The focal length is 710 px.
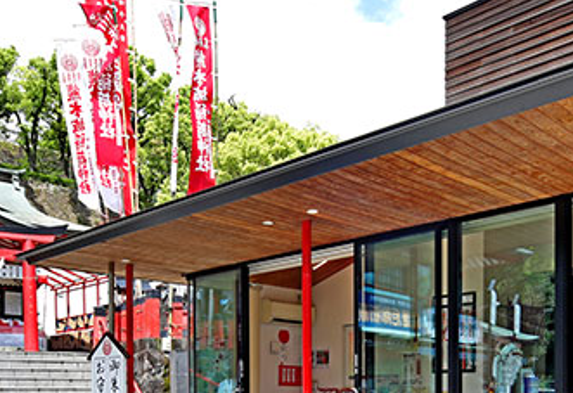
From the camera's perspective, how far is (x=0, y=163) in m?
34.6

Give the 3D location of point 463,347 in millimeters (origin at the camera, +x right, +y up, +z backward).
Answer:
(1523, -1299, -5901)

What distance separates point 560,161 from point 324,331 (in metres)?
5.48

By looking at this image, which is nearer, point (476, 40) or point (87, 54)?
point (476, 40)

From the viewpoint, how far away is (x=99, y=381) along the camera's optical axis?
776cm

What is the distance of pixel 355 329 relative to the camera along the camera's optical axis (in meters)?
6.74

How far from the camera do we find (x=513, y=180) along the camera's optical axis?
197 inches

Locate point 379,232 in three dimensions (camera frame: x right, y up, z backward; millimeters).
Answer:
(898, -361, -6726)

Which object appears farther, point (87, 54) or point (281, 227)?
point (87, 54)

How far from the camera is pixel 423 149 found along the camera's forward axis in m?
4.38

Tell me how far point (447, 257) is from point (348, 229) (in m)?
0.97

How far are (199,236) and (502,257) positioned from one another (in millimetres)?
2845

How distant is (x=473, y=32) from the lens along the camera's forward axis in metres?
8.37

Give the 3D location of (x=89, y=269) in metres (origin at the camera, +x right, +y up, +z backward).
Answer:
(-2.35, -0.89, -8.50)

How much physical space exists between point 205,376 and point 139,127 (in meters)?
22.8

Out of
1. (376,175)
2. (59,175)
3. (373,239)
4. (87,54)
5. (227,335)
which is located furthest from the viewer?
(59,175)

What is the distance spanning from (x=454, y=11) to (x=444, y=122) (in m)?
4.96

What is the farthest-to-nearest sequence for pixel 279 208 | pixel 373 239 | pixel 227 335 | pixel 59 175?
pixel 59 175, pixel 227 335, pixel 373 239, pixel 279 208

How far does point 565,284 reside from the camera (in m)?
5.24

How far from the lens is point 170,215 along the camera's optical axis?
6.20 m

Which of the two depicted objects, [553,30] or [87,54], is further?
[87,54]

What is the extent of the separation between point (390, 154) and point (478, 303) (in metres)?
2.08

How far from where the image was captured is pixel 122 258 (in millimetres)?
7926
